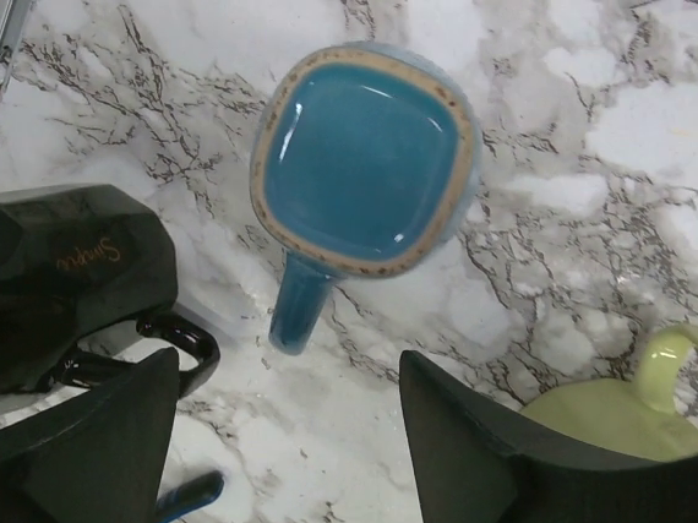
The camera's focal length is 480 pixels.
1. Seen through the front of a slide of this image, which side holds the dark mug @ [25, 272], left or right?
left
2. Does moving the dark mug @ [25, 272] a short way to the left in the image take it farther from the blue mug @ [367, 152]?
yes
